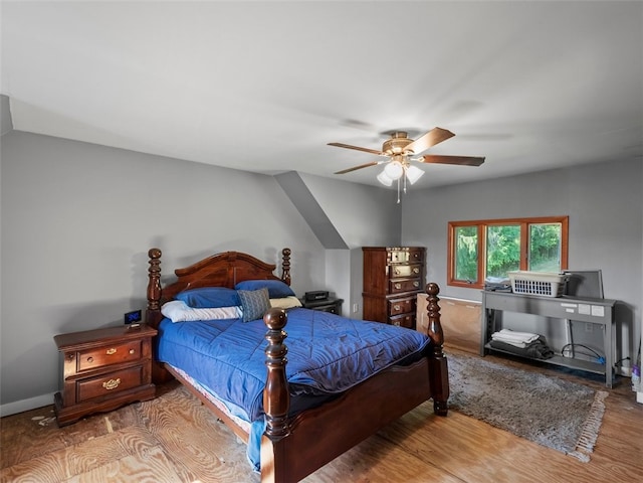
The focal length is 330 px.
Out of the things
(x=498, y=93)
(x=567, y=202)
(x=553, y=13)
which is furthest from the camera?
(x=567, y=202)

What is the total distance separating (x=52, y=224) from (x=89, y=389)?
1.44m

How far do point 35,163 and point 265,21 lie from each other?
8.72 ft

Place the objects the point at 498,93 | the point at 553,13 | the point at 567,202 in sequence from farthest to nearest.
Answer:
the point at 567,202 > the point at 498,93 > the point at 553,13

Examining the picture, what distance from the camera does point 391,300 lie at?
4.70 m

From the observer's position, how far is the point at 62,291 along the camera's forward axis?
291 cm

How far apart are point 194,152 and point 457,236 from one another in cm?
387

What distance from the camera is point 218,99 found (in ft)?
6.85

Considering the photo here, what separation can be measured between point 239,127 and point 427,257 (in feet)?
12.4

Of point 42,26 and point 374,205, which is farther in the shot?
point 374,205

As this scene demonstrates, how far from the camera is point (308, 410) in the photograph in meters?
1.84

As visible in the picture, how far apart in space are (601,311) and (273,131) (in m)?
3.66

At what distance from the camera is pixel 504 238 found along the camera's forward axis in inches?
177

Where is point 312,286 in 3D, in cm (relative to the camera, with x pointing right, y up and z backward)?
(-13, -67, -490)

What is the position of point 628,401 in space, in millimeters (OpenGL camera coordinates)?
(2747, -1434, -2939)

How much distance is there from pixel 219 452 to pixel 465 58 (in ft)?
9.14

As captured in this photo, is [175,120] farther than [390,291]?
No

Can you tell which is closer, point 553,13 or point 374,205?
point 553,13

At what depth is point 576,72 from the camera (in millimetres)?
1739

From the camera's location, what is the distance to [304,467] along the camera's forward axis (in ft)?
5.78

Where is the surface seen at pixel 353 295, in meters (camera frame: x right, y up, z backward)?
(0.46, -0.79, -4.81)

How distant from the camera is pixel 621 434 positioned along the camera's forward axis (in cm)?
244

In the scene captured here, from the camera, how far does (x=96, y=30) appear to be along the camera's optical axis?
1424 millimetres
